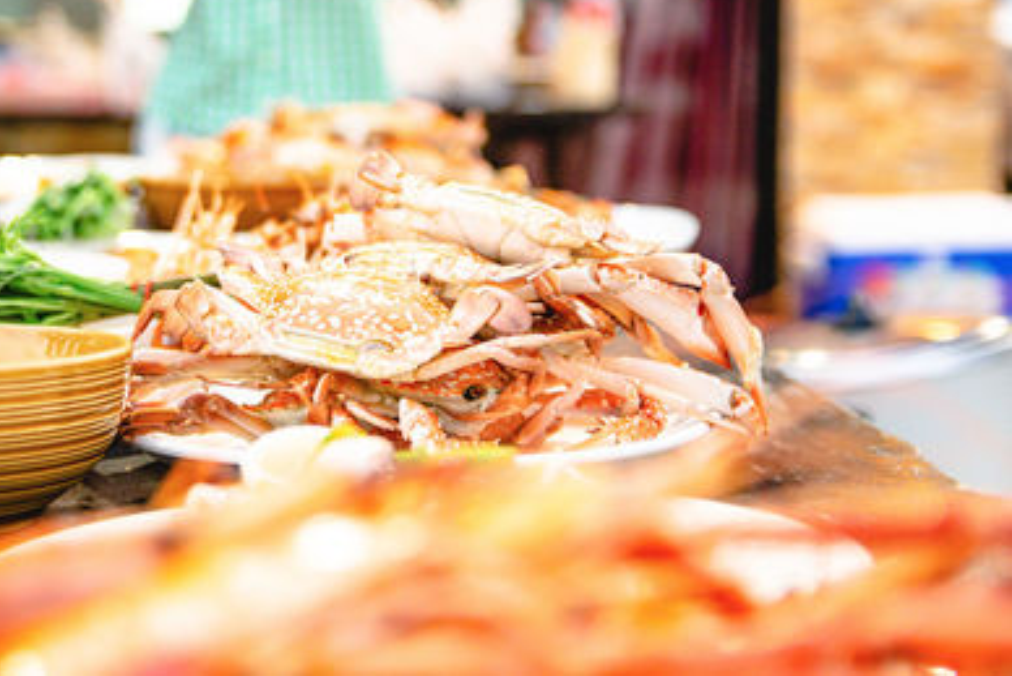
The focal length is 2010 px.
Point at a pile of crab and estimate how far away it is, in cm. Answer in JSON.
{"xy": [444, 327], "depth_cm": 93.5}
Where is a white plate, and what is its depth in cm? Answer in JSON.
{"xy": [580, 455], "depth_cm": 86.7}
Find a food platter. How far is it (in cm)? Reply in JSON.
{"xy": [742, 546], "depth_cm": 60.1}
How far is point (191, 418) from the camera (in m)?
0.944
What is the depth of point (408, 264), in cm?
97.7
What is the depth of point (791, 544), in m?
0.612
